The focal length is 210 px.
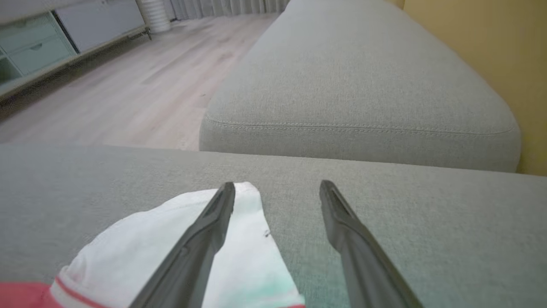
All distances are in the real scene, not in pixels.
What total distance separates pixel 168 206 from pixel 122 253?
47mm

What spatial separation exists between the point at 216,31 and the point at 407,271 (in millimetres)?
2924

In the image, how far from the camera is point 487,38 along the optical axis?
0.420 m

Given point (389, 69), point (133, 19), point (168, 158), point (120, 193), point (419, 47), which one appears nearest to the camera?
point (120, 193)

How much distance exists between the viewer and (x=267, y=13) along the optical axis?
283.6 cm

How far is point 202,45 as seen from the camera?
2.014 metres

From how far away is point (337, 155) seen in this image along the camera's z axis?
0.343m

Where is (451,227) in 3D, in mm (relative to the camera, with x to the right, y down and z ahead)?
(131, 42, 152)

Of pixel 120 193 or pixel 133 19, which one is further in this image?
pixel 133 19

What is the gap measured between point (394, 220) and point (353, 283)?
0.113 m

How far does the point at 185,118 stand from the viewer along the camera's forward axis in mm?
1039

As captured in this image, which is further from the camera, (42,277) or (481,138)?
(481,138)

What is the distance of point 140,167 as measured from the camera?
0.778ft

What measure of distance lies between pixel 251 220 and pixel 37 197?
0.772 ft

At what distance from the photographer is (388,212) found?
0.166 m

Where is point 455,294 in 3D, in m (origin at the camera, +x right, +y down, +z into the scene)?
(0.107, 0.072, 0.120)

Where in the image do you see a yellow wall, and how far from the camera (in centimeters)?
[483, 42], 43.2 centimeters

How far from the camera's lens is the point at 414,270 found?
0.131m
